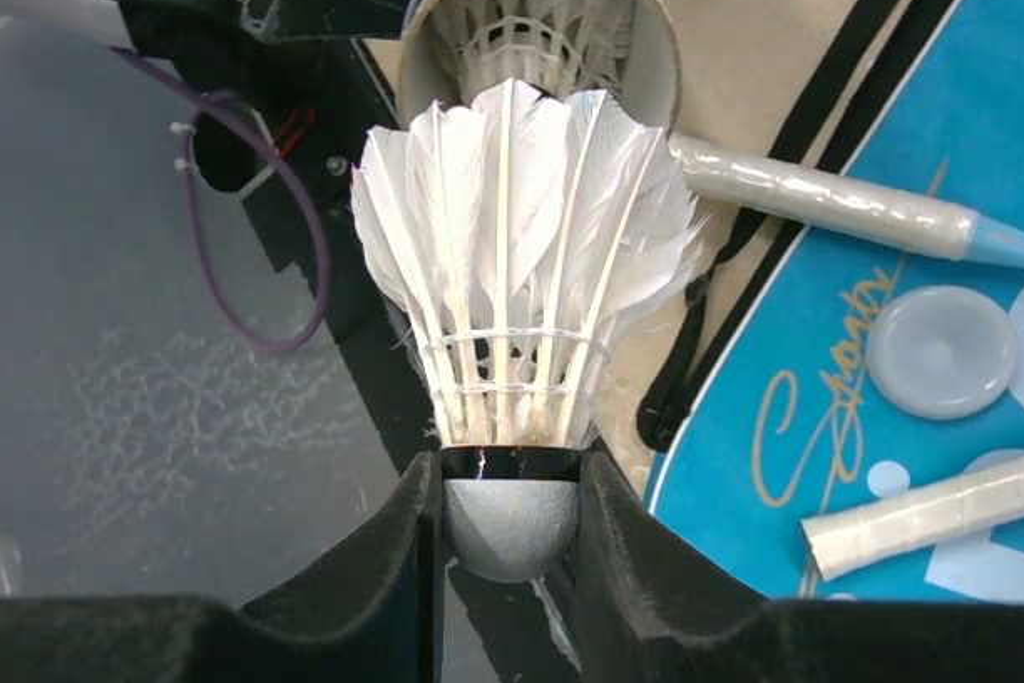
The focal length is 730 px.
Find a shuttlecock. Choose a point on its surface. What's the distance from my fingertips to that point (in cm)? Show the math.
Where the fingertips would meet: pixel (514, 463), depth ≈ 15.0 cm
Shuttlecock: pixel (526, 205), depth ≈ 12.2 cm
Ahead = object depth - fingertip depth = 12.2 - 15.0 = -2.8 cm
Right of the fingertips ≈ 0.2 cm
Down from the fingertips ≈ -4.6 cm
Total distance = √(ahead² + right² + down²) = √((-2.8)² + 0.2² + (-4.6)²) = 5.4 cm
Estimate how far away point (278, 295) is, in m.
0.507
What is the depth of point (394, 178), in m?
0.128
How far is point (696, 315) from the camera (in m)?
0.394
